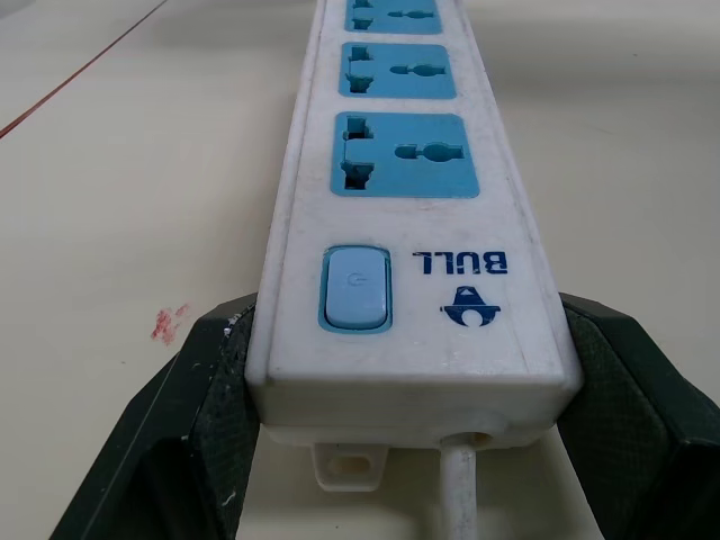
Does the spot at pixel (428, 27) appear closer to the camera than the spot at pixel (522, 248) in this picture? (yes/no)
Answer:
No
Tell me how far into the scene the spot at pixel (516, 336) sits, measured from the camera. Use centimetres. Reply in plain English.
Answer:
It's about 7.5 centimeters away.
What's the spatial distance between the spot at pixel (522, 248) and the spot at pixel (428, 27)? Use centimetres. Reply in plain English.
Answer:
It comes to 9.9 centimeters.
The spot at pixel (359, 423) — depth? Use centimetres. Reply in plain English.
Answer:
7.7 centimeters from the camera.
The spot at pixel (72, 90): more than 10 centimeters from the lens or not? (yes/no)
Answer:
Yes
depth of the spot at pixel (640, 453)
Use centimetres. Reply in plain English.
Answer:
Approximately 6.1 centimeters.
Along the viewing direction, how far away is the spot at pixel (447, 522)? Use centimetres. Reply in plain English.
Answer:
About 7.2 centimeters from the camera.
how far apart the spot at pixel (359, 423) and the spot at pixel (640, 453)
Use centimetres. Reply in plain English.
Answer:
My estimate is 4.2 centimeters.
